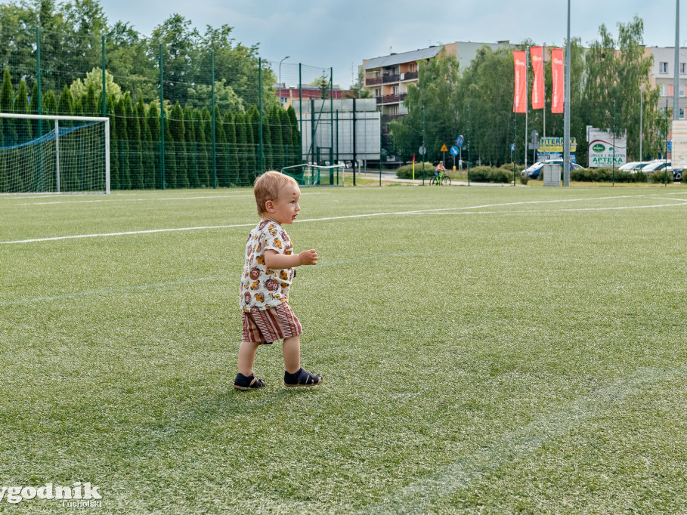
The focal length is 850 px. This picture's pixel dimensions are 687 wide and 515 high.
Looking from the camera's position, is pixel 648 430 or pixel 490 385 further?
pixel 490 385

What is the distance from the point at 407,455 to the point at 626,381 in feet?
4.09

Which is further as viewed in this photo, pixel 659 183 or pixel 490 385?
pixel 659 183

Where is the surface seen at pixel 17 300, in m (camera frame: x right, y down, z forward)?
(-2.06, 0.27, 5.39)

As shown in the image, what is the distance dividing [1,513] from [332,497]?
32.7 inches

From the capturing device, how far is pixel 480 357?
149 inches

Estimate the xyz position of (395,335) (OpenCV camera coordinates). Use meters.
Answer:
(0.26, 0.40, 4.30)

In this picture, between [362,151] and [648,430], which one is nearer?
[648,430]

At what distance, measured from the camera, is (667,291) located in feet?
18.2

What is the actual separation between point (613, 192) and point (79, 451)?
1069 inches

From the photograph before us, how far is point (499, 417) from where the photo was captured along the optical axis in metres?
2.89

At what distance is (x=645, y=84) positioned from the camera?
6574cm

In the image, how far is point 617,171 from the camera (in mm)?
42879

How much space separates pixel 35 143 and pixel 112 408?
85.7 feet

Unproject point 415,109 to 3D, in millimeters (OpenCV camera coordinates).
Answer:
(6400, -13237, 75496)

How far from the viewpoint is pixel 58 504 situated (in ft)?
7.24

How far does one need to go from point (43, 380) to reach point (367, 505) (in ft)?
5.87

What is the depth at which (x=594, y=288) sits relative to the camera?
5677mm

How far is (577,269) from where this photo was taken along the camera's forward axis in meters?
6.73

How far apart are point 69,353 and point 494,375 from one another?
193cm

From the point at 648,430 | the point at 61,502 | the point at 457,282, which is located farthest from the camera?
the point at 457,282

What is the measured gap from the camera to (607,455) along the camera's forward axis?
97.9 inches

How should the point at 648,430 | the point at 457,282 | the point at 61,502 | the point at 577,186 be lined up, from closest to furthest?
1. the point at 61,502
2. the point at 648,430
3. the point at 457,282
4. the point at 577,186
